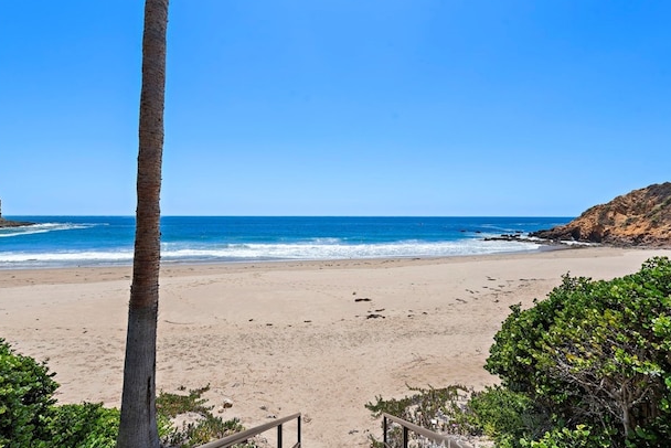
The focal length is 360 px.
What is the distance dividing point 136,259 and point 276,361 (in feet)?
18.4

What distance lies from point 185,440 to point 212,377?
2.73 meters

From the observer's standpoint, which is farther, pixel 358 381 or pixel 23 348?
pixel 23 348

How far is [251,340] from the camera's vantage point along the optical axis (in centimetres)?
958

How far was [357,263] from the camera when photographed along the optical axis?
2635 cm

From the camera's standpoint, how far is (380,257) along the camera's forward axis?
31.3 metres

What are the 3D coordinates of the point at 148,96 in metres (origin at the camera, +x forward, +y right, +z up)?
(3.36, -1.74, 1.19)

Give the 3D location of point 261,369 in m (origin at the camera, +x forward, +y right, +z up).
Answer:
(7.78, -1.60, -3.13)

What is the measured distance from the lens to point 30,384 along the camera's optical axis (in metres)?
3.07

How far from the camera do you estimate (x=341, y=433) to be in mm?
5504

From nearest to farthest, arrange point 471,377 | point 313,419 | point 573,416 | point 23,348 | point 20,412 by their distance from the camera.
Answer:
point 20,412 < point 573,416 < point 313,419 < point 471,377 < point 23,348

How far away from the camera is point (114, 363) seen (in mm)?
7970

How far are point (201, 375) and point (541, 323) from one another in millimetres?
6420

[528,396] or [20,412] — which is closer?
[20,412]

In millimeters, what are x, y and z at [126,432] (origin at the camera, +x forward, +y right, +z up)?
(3274, -1881, -1876)

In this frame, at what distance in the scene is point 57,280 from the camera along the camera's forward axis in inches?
721

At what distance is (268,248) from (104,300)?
84.5 ft

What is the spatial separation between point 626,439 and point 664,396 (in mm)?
391

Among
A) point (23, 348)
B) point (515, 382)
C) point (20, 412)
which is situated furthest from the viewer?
point (23, 348)

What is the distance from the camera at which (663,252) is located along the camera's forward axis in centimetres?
2911

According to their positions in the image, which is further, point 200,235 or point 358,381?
point 200,235

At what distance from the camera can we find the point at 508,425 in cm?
432

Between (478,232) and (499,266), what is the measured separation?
186ft
